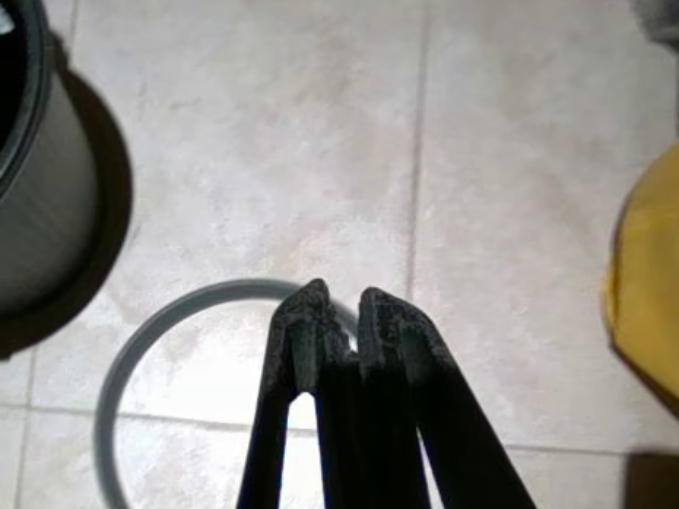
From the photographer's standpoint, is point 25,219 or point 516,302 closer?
point 25,219

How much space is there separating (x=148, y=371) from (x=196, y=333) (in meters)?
0.050

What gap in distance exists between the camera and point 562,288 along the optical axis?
2.547 ft

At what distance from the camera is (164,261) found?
778 millimetres

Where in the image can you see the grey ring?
[130, 482]

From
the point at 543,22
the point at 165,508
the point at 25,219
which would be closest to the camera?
the point at 25,219

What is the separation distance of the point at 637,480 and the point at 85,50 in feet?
1.903

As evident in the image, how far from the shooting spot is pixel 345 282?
2.569ft

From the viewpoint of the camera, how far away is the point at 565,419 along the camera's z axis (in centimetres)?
75.0

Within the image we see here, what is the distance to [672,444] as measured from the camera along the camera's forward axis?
74.7cm

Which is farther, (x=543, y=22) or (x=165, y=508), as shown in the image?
(x=543, y=22)

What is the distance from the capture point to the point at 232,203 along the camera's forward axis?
790 millimetres

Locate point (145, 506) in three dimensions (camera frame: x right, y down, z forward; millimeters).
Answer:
(-157, 202, 729)

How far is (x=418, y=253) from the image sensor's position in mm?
782

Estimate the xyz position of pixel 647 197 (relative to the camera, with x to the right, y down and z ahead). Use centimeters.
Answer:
(22.5, -4.0, 72.1)

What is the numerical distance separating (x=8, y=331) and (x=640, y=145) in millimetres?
544

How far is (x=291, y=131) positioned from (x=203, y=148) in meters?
0.075

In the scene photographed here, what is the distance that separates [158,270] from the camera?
77.7 centimetres
